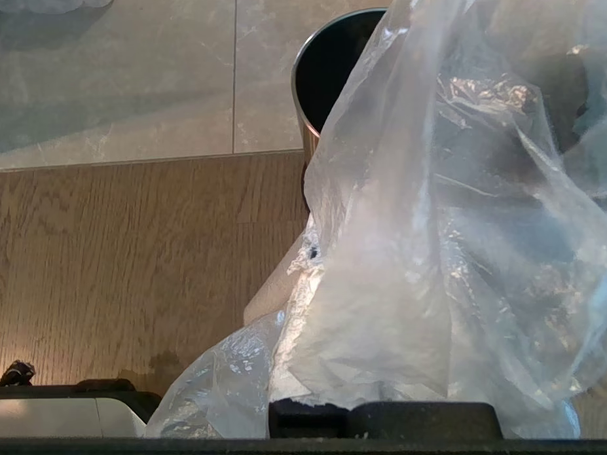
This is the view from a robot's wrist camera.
> Is it more than 200cm from the camera to point [4, 86]? True or false?
False
> Between point [275, 53] and point [292, 53], what's the distance? Tell me briefly.
The distance separating point [275, 53] and point [292, 53] is roughly 3.7cm.
> What's the straight distance from point [4, 86] over to point [218, 96]? Tell me briefly.
The 3D distance between point [4, 86] and point [218, 96] comes to 43.9cm.
> From where this photo was taken, how far away is point [296, 148]? Tell me briefly.
Point [296, 148] has a depth from the camera of 75.9cm.
> what depth is point [144, 222] at
Tell me briefly.
In camera coordinates, point [144, 222] has a depth of 75.9cm.
